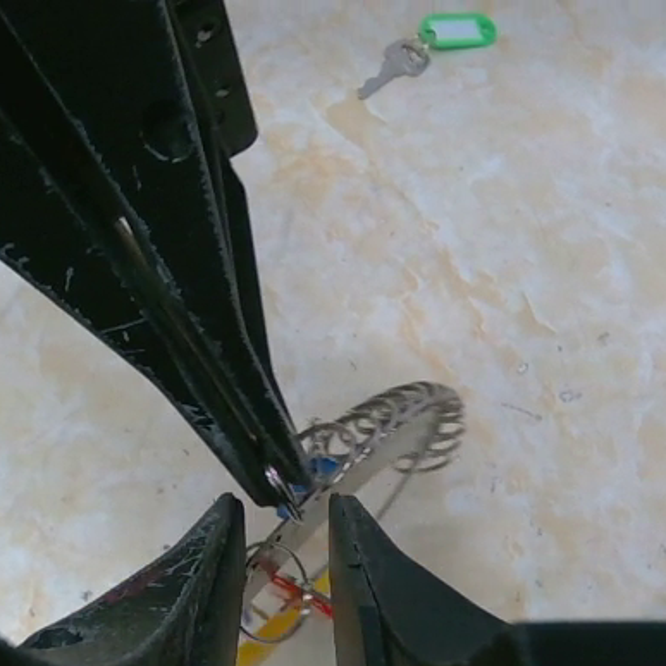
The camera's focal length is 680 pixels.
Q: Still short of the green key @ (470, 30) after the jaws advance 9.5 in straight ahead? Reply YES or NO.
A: YES
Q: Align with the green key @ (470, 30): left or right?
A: right
